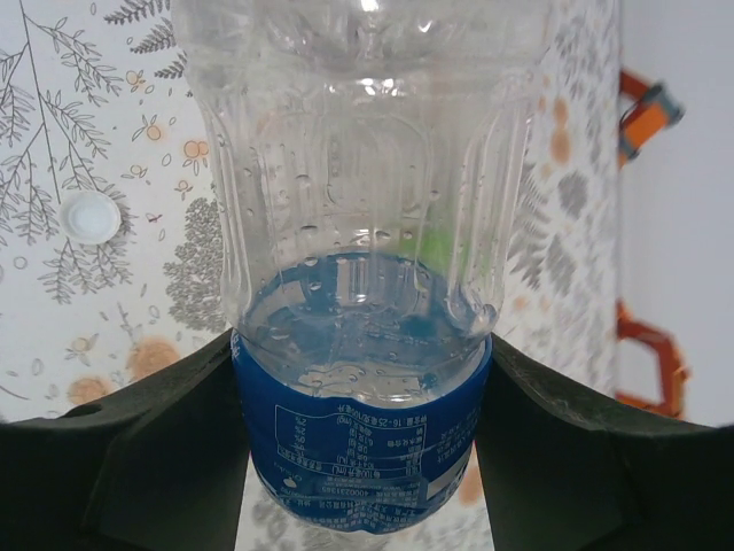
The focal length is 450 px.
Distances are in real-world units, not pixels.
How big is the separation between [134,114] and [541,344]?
455mm

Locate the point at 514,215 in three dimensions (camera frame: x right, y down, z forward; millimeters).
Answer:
(155, -62, 481)

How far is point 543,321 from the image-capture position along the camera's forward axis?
0.514 meters

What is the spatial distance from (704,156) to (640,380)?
300 millimetres

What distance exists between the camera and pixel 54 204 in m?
0.256

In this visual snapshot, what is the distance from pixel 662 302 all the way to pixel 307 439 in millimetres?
634

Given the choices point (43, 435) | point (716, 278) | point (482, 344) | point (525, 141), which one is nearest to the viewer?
point (43, 435)

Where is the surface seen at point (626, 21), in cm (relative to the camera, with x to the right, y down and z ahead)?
(36.1, -35.3, 62.5)

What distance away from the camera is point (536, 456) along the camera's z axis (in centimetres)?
8.3

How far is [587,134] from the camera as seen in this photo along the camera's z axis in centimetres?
55.7

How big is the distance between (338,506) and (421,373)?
3.7 centimetres

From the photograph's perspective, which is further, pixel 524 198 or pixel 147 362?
pixel 524 198

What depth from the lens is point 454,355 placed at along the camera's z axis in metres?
0.108

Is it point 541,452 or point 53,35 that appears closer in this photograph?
point 541,452

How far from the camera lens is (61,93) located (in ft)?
0.841

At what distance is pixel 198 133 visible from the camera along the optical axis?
0.299m

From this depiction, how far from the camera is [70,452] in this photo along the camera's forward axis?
5.2 centimetres

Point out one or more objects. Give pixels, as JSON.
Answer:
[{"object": "blue-label bottle", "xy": [361, 288]}]
